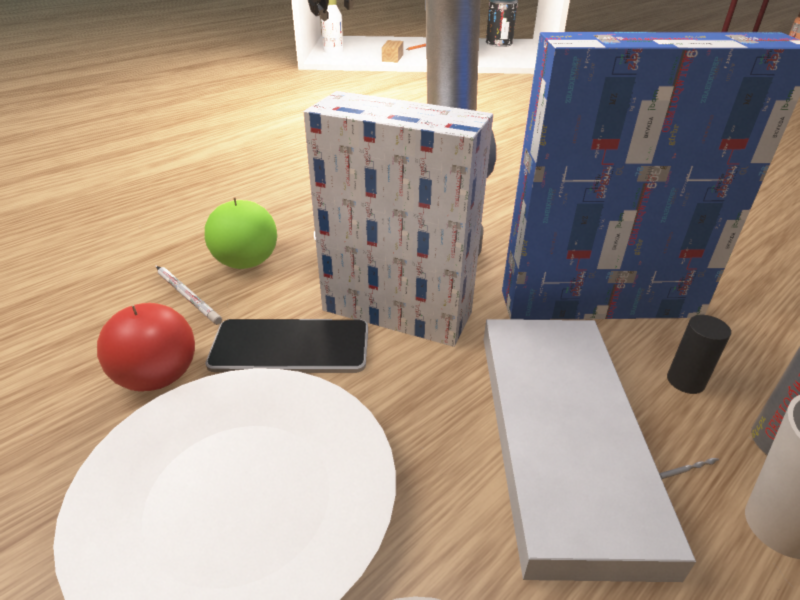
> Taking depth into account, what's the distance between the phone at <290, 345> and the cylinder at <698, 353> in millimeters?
approx. 380 mm
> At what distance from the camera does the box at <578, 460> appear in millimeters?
approx. 429 mm
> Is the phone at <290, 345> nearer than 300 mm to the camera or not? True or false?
false
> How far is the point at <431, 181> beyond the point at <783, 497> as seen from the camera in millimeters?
approx. 98 mm
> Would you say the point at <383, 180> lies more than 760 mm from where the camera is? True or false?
false
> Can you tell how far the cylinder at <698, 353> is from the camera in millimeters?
approx. 497 mm
